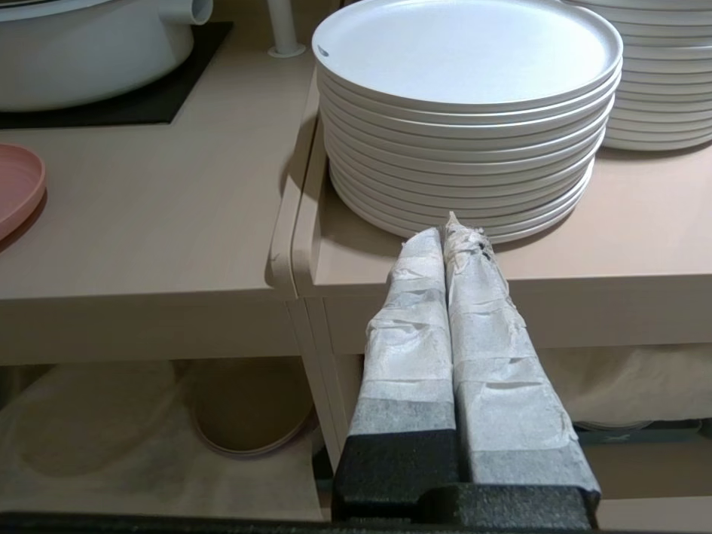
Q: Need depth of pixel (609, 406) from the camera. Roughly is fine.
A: 648 mm
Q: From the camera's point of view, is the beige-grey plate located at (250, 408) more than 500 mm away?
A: yes
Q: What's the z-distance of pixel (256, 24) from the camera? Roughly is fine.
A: 792 mm
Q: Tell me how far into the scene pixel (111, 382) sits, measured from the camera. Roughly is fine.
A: 845 mm
